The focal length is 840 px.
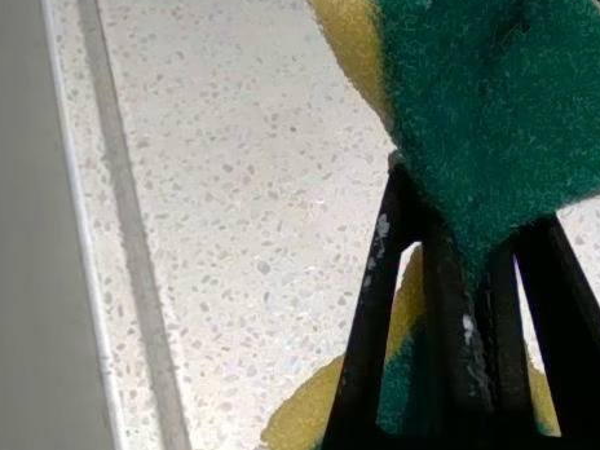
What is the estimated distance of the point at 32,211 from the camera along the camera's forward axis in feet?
0.928

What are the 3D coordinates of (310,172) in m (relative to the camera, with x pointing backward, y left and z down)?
(-0.392, -0.006, -0.024)

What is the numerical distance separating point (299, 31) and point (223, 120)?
0.206 ft

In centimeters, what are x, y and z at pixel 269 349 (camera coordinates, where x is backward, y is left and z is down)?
(-35.6, 1.2, 5.2)

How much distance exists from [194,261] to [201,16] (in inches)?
5.25

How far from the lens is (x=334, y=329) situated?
1.176 ft

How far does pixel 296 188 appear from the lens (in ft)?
1.277

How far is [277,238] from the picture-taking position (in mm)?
380

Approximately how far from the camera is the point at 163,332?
36.0 centimetres

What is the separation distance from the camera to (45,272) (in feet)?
0.907

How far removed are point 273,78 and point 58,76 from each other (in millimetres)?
101

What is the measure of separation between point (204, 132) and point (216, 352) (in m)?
0.108

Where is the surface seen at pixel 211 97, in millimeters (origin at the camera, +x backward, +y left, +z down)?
(-412, 42, -61)

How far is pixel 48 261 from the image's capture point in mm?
283

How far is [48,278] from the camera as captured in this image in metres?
0.278

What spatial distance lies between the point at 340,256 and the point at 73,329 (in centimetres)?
12.7

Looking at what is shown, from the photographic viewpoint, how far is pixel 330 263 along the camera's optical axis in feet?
1.219
